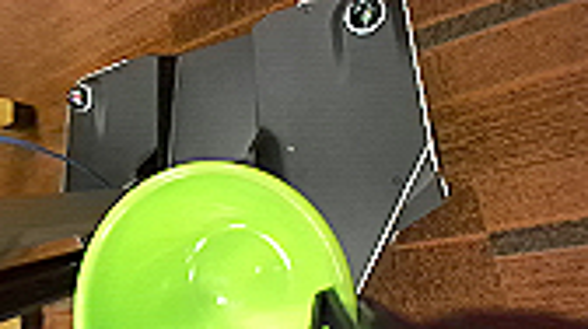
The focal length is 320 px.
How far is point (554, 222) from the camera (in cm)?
58.9
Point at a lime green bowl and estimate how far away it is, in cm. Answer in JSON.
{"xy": [215, 257], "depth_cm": 16.9}
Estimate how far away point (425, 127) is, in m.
0.392
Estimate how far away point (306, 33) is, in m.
0.468
